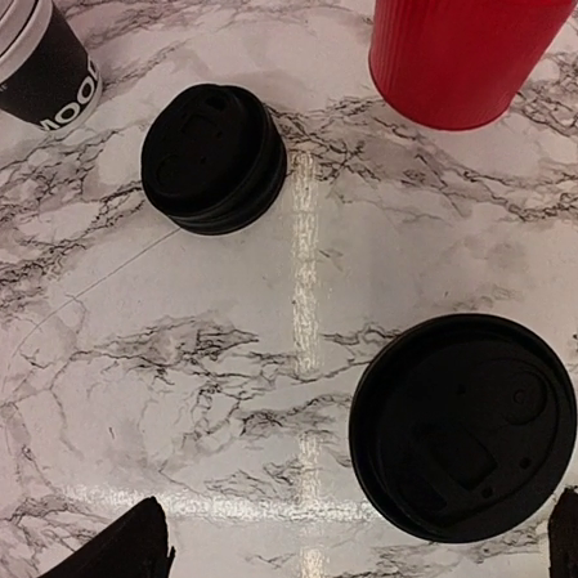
Question: Calling sorted(objects, key=lambda o: o.y) on pixel coordinates with y pointing down, which is last, the red cup or the lid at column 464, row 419?
Answer: the lid

Question: Once the picture is rotated 180 degrees, which would have the larger top-origin y pixel value, the red cup or the lid?
Answer: the red cup

Question: Relative to the gripper in the camera image, which side does the red cup occupy, right or left?
Answer: right

Question: Which half, top or bottom, does the lid occupy after the frame is given a three-quarter turn clockwise?
Answer: top

